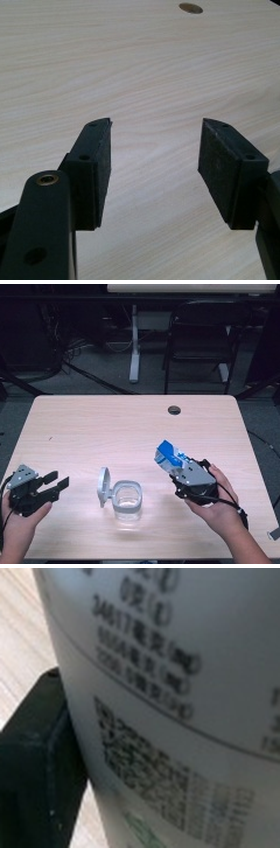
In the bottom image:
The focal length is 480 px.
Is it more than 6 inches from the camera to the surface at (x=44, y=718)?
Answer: no
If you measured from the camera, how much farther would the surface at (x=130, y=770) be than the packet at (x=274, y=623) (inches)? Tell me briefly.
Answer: by 1.0 inches
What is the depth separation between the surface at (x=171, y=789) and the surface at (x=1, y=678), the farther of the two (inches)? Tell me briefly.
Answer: Around 6.7 inches, I think.
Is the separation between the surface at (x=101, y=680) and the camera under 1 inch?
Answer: no
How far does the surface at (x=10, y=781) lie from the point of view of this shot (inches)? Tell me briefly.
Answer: About 2.9 inches.
